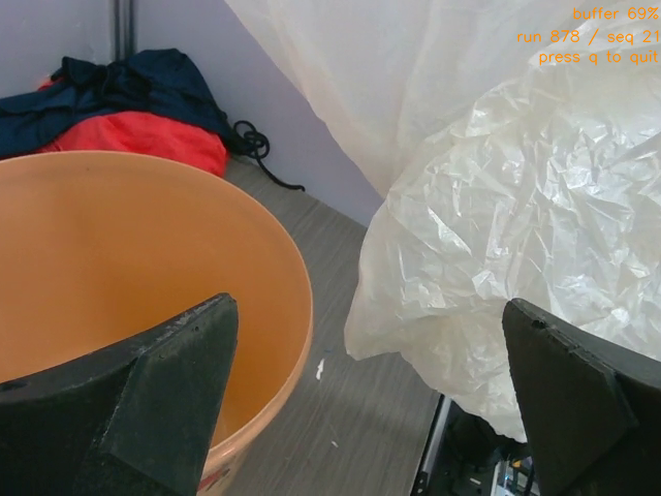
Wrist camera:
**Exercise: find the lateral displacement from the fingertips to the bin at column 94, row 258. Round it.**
For the bin at column 94, row 258: 9 in left.

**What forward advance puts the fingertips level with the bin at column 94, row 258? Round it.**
6 in ahead.

